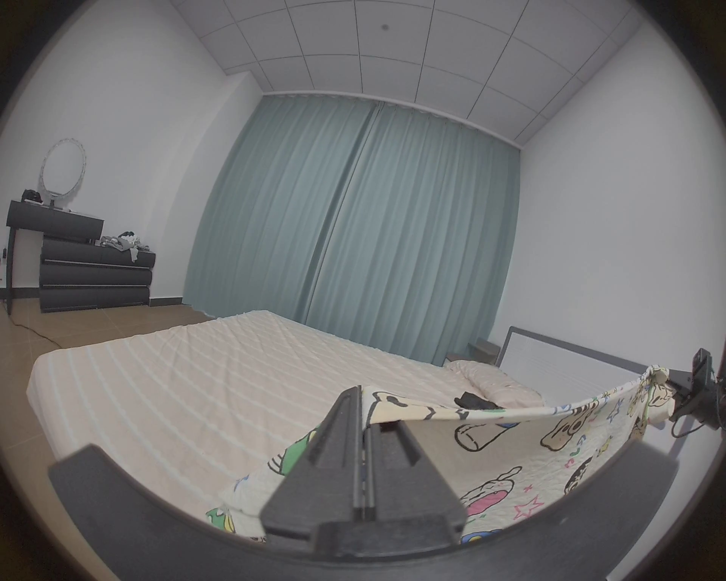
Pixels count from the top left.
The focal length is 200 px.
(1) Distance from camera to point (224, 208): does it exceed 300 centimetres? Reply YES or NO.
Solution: NO
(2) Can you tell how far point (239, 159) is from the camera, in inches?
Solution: Around 70.6 inches
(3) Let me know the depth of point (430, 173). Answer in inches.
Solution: Around 66.4 inches
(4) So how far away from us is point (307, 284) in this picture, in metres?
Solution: Around 1.734 metres
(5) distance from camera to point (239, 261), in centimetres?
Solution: Around 177.1 centimetres
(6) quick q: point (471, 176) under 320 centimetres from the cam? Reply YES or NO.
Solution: YES
